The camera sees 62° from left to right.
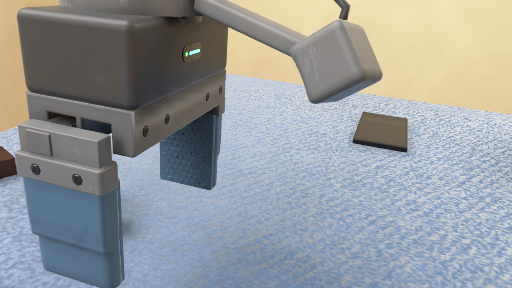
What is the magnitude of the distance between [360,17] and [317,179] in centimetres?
158.8

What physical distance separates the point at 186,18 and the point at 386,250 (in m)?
0.264

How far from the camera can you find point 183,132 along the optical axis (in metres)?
0.272

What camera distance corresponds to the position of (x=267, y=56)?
2083mm

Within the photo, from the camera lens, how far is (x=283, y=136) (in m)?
0.591

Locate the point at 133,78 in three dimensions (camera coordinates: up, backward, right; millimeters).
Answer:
(25, -160, -46)

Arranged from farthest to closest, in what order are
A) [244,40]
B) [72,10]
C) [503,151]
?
[244,40] → [503,151] → [72,10]

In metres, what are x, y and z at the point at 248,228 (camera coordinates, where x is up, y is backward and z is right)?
(-0.074, -0.372, -0.007)

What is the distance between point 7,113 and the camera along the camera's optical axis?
6.864ft

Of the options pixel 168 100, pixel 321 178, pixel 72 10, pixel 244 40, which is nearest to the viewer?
pixel 72 10

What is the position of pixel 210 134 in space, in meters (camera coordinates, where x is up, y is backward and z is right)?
(0.006, -0.266, -0.028)

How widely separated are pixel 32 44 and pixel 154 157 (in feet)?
1.100

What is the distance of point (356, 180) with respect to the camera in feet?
1.565

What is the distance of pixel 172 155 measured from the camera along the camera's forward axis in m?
0.281

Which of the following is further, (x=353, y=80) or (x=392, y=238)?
(x=392, y=238)

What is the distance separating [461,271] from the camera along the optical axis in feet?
1.104

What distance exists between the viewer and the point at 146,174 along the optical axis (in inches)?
17.92

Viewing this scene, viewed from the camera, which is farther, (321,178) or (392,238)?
(321,178)

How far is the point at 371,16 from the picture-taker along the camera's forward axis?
1873 mm

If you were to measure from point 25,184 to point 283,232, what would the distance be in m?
0.235

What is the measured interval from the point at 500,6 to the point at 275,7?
3.074ft

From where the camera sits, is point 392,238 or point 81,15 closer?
point 81,15

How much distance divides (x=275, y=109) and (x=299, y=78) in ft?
4.585
